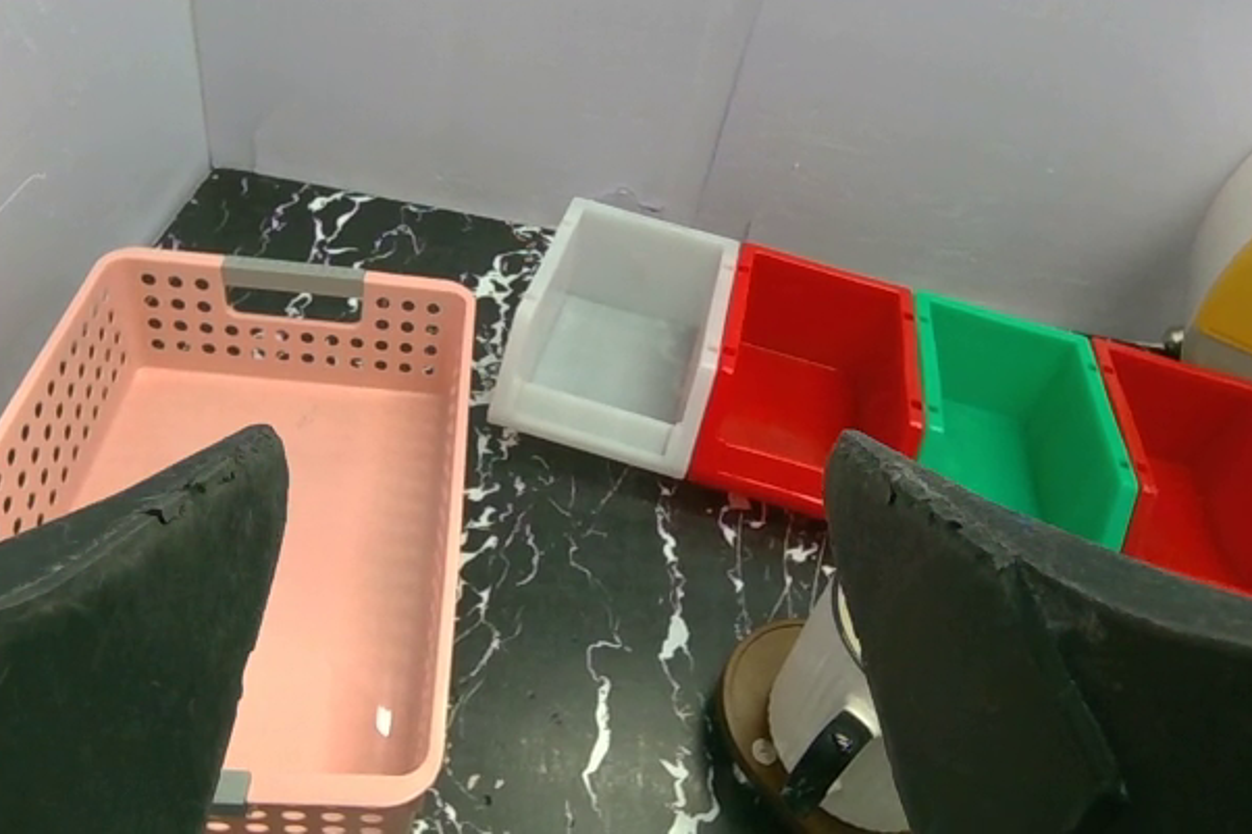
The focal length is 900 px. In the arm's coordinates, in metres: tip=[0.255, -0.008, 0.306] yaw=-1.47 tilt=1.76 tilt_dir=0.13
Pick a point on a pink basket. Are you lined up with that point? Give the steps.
Pink basket: pixel (352, 543)
Where the gripper would land, going straight down: below the picture
Error right in the picture: about -0.067 m
Error up in the picture: about 0.197 m
Picture right, in the arm's axes = (cos(yaw), sin(yaw)) = (cos(-1.47), sin(-1.47)) = (0.101, -0.995)
Picture up, in the arm's axes = (-sin(yaw), cos(yaw)) = (0.995, 0.101)
Move = error right * picture right + error up * picture up = -0.067 * (0.101, -0.995) + 0.197 * (0.995, 0.101) = (0.189, 0.087) m
New position = tip + move = (0.255, -0.008) + (0.189, 0.087) = (0.444, 0.079) m
Length of the move = sqrt(0.189^2 + 0.087^2) = 0.208 m
Lined up (within 0.02 m)? 0.208 >= 0.02, so no
